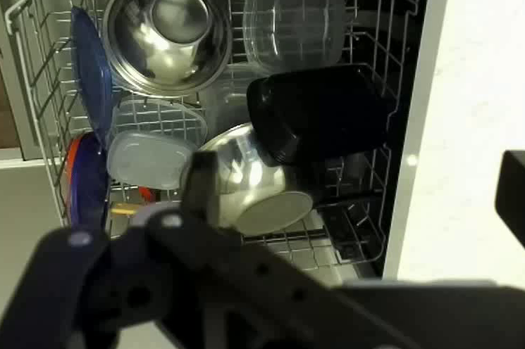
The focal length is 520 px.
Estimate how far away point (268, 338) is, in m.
0.083
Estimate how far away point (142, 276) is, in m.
0.112
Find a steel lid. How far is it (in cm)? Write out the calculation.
Position in the image: (164, 44)
Opposite edges: (106, 35), (231, 35)
Span in the image = 231 - 106 = 125 px
Physical span ≈ 18.0 cm
Distance = focal length * physical span / span in the image = 520 * 18.0 / 125 = 74.9 cm
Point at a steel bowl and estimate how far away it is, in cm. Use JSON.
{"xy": [255, 186], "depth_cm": 82.4}
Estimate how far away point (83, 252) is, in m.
0.103
